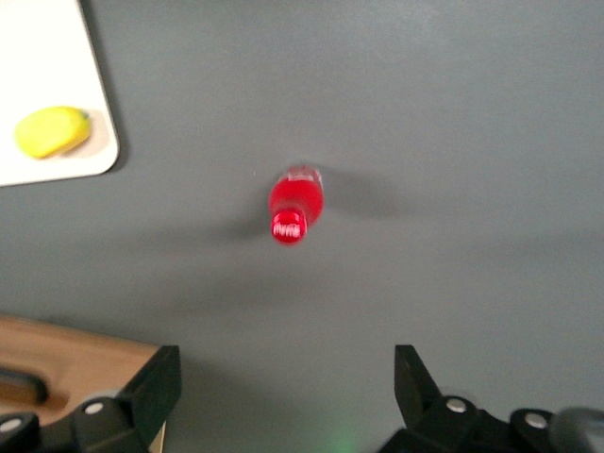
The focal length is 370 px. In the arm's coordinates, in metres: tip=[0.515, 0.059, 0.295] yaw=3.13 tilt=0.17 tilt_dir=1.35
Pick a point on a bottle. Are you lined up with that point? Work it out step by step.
Bottle: at (294, 205)
Spot straight below the gripper: (307, 199)
Gap right in the image ~ -0.004 m
Gap up in the image ~ 0.029 m
Image right, in the arm's axes = (cos(yaw), sin(yaw)) = (cos(3.13), sin(3.13)) = (-1.000, 0.012)
Image up, in the arm's axes = (-sin(yaw), cos(yaw)) = (-0.012, -1.000)
Move = gap right * image right + gap up * image up = -0.004 * (-1.000, 0.012) + 0.029 * (-0.012, -1.000) = (0.004, -0.029) m
Goal = tip + move = (0.515, 0.059) + (0.004, -0.029) = (0.519, 0.030) m
Length of the move = sqrt(0.004**2 + (-0.029)**2) = 0.029 m
Lined up (within 0.02 m)? 0.029 >= 0.02, so no
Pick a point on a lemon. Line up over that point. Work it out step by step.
Lemon: at (52, 132)
Spot straight below the gripper: (307, 199)
Gap right in the image ~ -0.275 m
Gap up in the image ~ 0.088 m
Image right, in the arm's axes = (cos(yaw), sin(yaw)) = (cos(3.13), sin(3.13)) = (-1.000, 0.012)
Image up, in the arm's axes = (-sin(yaw), cos(yaw)) = (-0.012, -1.000)
Move = gap right * image right + gap up * image up = -0.275 * (-1.000, 0.012) + 0.088 * (-0.012, -1.000) = (0.274, -0.091) m
Goal = tip + move = (0.515, 0.059) + (0.274, -0.091) = (0.789, -0.032) m
Length of the move = sqrt(0.274**2 + (-0.091)**2) = 0.289 m
Lined up to begin with (within 0.02 m)? 0.289 >= 0.02, so no
